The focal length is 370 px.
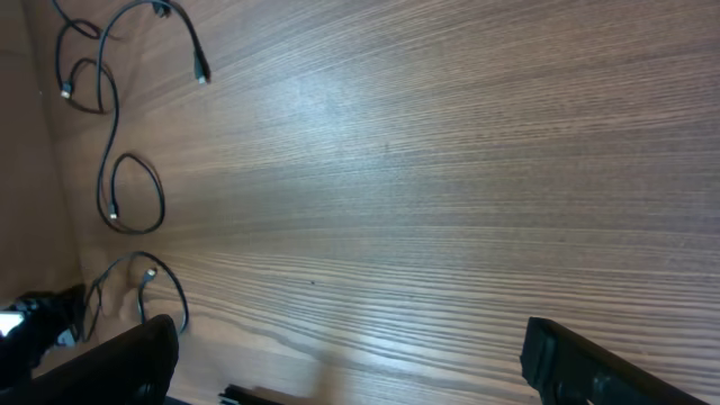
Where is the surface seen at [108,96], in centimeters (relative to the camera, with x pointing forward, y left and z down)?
(61.5, 42.1, -18.0)

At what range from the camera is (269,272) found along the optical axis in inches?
19.94

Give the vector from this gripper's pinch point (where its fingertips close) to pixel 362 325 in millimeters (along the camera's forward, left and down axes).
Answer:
(352, -8, 117)

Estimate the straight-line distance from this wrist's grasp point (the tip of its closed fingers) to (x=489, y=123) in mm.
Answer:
296

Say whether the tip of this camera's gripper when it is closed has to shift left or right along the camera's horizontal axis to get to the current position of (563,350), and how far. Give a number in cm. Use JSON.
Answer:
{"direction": "right", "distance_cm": 4.6}

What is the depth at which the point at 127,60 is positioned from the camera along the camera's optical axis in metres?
0.575

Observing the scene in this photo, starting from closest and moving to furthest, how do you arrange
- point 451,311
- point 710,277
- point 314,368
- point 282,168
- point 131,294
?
point 710,277, point 451,311, point 282,168, point 314,368, point 131,294

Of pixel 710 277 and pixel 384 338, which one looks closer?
pixel 710 277

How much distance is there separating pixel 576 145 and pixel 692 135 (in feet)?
0.248

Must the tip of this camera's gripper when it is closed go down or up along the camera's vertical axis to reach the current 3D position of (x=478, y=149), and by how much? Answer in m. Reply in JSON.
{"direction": "up", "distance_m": 0.085}

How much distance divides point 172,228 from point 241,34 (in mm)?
327

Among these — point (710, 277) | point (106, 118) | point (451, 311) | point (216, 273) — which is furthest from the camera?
point (106, 118)

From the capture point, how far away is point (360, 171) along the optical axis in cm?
41.3

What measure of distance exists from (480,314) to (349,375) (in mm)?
200

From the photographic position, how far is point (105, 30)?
1.911ft

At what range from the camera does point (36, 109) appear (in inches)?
27.95

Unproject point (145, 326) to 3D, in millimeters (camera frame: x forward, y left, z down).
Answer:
(82, 48, 28)

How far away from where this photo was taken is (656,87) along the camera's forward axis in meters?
0.280

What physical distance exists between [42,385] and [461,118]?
13.70 inches

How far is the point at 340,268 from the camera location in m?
0.449

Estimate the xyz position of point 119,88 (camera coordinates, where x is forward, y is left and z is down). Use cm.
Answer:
(59.7, 39.0, -18.7)

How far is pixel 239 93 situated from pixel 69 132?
1.489 ft

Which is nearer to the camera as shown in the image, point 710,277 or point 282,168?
point 710,277

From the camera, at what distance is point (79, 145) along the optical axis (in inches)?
26.98

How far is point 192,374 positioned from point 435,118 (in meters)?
0.598

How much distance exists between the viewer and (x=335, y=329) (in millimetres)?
468

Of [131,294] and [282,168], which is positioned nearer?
[282,168]
